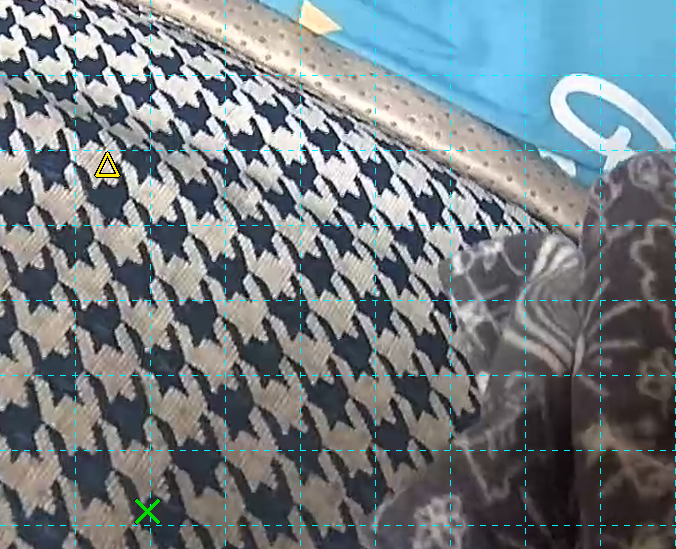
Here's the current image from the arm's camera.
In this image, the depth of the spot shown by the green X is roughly 19.5 cm.
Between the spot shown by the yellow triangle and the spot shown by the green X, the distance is 12.8 cm.
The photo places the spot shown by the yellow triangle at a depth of 26.0 cm.
